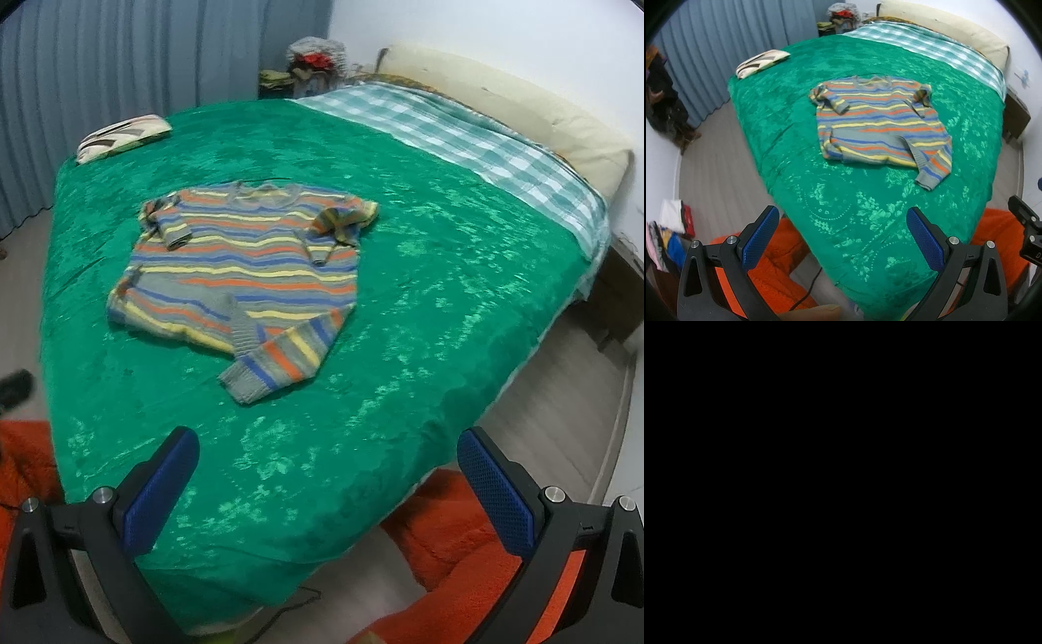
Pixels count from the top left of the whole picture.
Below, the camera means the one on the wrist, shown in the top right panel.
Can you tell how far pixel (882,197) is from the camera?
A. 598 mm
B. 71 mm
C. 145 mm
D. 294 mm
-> D.
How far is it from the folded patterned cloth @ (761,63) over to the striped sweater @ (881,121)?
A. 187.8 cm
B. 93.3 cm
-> B.
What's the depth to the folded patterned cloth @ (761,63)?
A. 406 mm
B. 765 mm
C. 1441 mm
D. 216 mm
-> B.
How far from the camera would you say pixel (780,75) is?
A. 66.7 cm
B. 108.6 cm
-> A.
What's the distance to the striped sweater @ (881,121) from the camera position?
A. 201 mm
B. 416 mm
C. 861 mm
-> B.
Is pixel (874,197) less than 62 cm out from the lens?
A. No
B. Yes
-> B.
